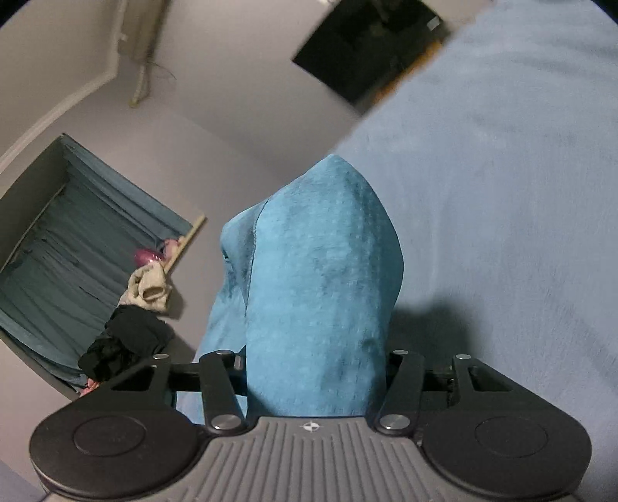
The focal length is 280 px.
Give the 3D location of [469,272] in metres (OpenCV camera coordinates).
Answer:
(0.091, 0.004, 0.160)

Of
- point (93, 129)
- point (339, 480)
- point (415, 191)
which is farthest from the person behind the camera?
point (93, 129)

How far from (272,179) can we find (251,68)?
88.3cm

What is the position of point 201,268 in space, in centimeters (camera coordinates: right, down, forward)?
(-75.4, 1.7, 172.2)

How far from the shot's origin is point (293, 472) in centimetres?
4.2

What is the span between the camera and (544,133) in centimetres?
14.2

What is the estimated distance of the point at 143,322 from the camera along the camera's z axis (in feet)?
4.650

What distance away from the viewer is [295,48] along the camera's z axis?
132.2 cm

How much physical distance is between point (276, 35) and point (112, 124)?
142.5 centimetres

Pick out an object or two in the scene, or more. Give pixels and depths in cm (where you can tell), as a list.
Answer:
- teal curtain (58,232)
- bed sheet (502,174): 17.0 cm

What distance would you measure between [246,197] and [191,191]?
40.5cm

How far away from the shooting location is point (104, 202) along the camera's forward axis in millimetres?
1593

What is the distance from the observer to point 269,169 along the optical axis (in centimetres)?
215.4

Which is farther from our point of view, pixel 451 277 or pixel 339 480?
pixel 451 277

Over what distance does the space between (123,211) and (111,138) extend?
0.631 m

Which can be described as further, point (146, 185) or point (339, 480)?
point (146, 185)

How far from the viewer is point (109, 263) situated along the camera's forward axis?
1.570 metres

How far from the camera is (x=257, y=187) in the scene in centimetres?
206.4
